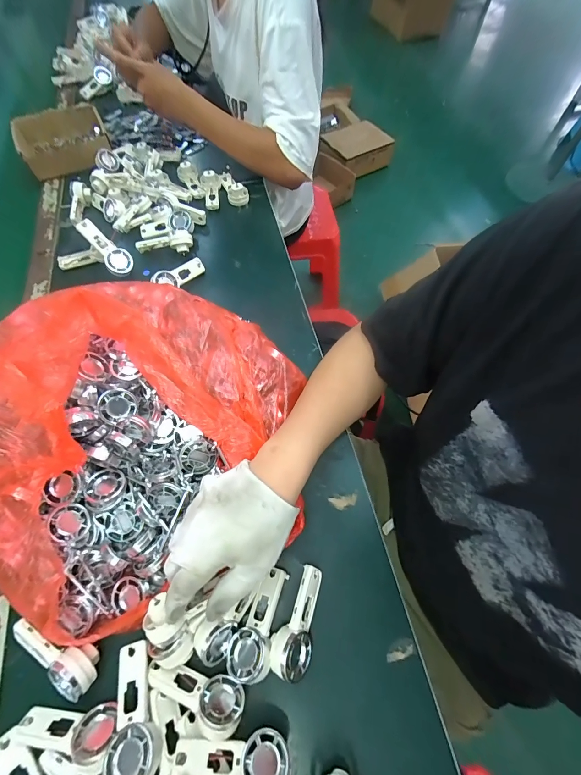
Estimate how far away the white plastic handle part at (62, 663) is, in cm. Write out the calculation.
Opposite edges: (20, 619), (84, 695)
Actual span: about 9.3 cm
Apparent span = sqrt((84 - 20)^2 + (695 - 619)^2) = 99 px
Focal length: about 320 px
Depth = focal length * actual span / apparent span = 320 * 9.3 / 99 = 30.1 cm
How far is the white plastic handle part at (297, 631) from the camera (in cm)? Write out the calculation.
Opposite edges: (307, 564), (291, 683)
Actual span: about 11.9 cm
Apparent span = sqrt((307 - 291)^2 + (683 - 564)^2) = 120 px
Depth = focal length * actual span / apparent span = 320 * 11.9 / 120 = 31.7 cm
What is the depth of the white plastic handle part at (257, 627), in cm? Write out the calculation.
Opposite edges: (274, 569), (250, 686)
Actual span: about 11.7 cm
Apparent span = sqrt((274 - 250)^2 + (686 - 569)^2) = 119 px
Depth = focal length * actual span / apparent span = 320 * 11.7 / 119 = 31.5 cm
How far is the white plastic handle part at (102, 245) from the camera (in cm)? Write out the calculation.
Opposite edges: (78, 222), (129, 273)
Actual span: about 11.5 cm
Apparent span = sqrt((129 - 78)^2 + (273 - 222)^2) = 72 px
Depth = focal length * actual span / apparent span = 320 * 11.5 / 72 = 51.1 cm
